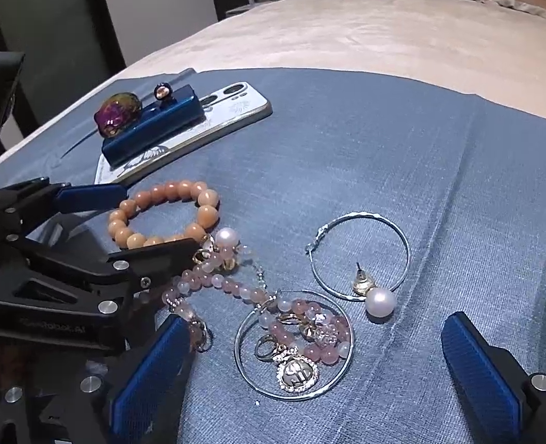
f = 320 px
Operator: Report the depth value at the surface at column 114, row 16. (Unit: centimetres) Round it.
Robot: 131 centimetres
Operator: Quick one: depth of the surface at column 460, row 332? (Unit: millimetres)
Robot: 84 millimetres
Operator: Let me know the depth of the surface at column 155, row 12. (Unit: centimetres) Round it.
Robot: 150 centimetres
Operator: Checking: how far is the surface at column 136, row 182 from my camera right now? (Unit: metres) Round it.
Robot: 0.23 metres
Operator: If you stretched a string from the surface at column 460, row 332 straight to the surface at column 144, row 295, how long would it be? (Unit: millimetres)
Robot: 133 millimetres
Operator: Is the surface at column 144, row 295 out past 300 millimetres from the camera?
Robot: No
